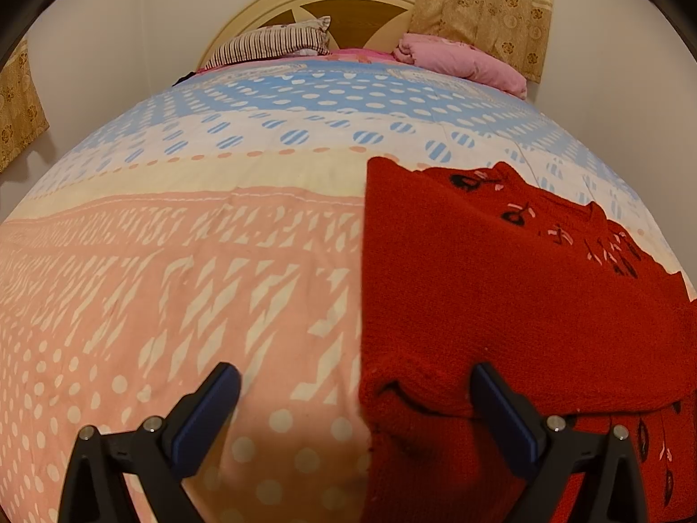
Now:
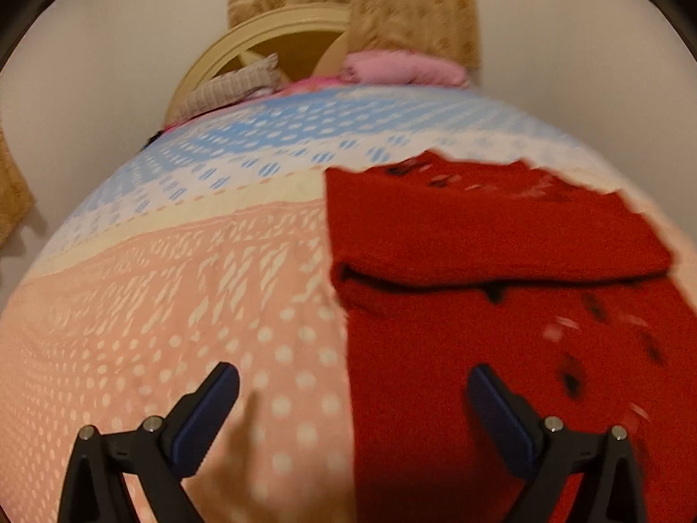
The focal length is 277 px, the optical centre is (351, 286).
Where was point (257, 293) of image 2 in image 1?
[237, 350]
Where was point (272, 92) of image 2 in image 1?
[317, 53]
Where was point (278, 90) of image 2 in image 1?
[324, 54]
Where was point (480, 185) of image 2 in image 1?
[556, 233]
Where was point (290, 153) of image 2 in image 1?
[326, 122]
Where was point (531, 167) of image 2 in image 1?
[604, 217]
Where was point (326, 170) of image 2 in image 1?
[372, 160]
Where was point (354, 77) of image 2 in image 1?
[409, 58]
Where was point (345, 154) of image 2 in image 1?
[397, 140]
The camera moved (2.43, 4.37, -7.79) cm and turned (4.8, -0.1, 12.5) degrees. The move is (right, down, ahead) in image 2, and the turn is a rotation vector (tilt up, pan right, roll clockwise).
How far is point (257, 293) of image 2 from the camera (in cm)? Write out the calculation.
Same point in image 1: (237, 350)
Lens distortion: too large to triangulate
Estimated depth ~ 18.9 cm
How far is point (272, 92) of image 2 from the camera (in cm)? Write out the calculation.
Same point in image 1: (317, 53)
Lens distortion: too large to triangulate
Estimated depth ~ 109.1 cm
